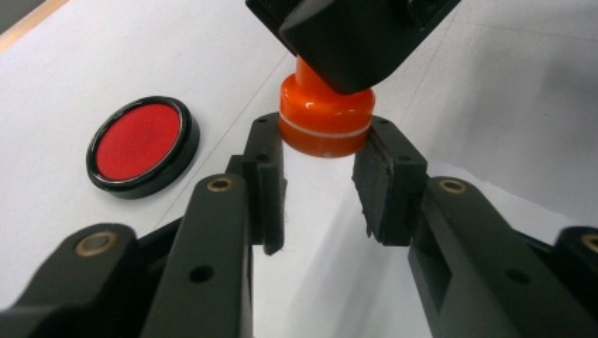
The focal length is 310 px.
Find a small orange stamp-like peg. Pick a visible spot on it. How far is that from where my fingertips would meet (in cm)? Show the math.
Where the fingertips would meet: at (312, 155), depth ≈ 10.8 cm
Small orange stamp-like peg: at (325, 116), depth ≈ 7.5 cm
Ahead = object depth − fingertip depth = 7.5 − 10.8 = -3.3 cm
Right of the fingertips ≈ 0.2 cm
Down from the fingertips ≈ -0.8 cm
Total distance = √(ahead² + right² + down²) = √((-3.3)² + 0.2² + (-0.8)²) = 3.4 cm
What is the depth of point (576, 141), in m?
0.138
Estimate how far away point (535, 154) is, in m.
0.139
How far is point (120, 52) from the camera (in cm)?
25.9
